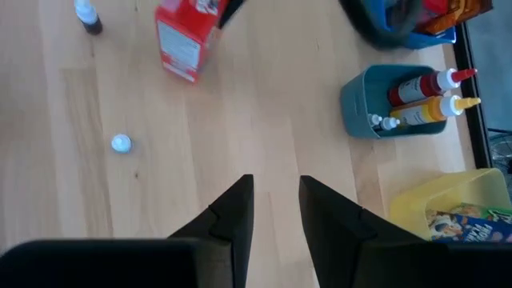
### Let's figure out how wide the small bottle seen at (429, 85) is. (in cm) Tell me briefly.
roughly 3 cm

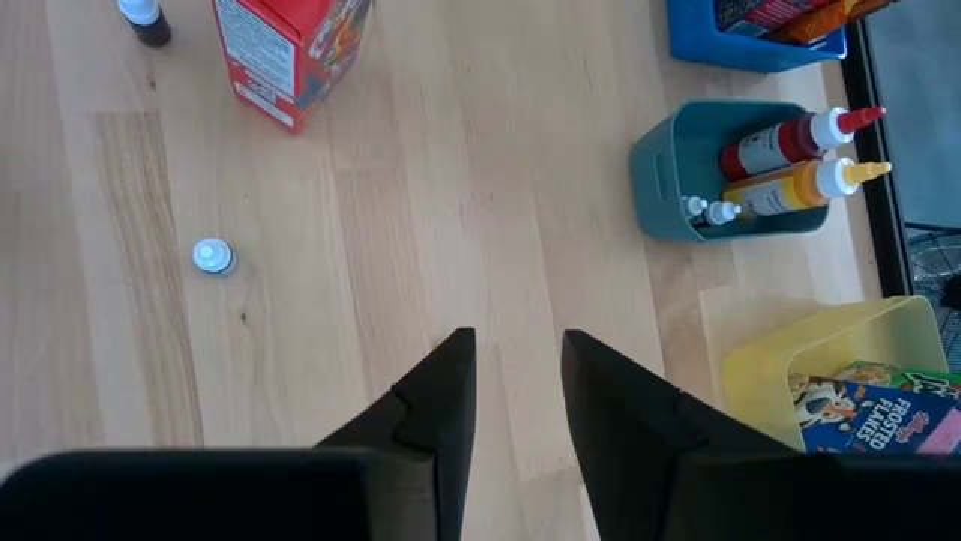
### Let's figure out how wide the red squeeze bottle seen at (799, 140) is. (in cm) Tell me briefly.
roughly 3 cm

